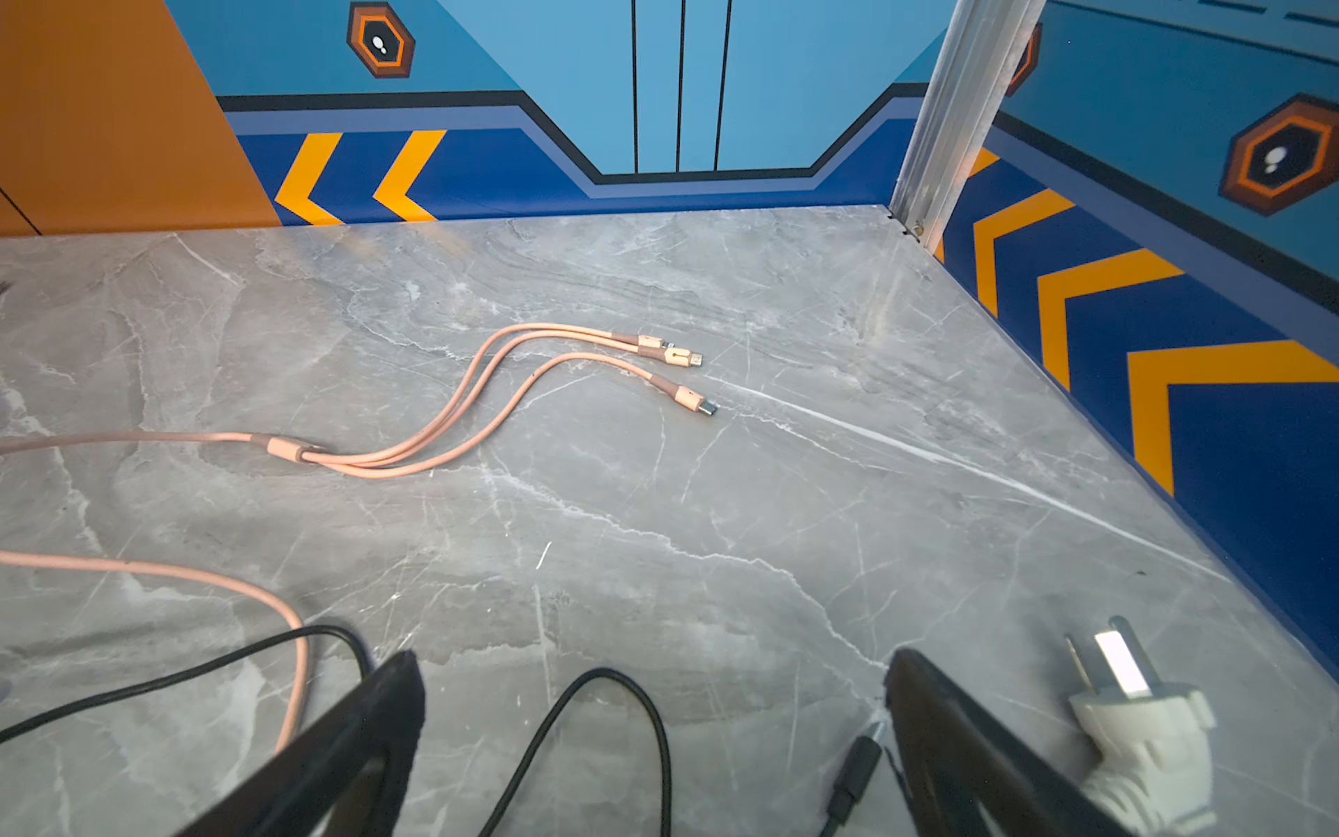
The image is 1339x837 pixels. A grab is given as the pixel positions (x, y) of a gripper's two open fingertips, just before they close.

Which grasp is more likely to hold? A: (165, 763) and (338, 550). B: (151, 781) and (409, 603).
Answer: A

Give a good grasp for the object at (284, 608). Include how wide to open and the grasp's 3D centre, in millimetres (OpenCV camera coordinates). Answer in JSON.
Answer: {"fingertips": [[149, 736], [398, 577]], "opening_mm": 77, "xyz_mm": [-130, 79, 165]}

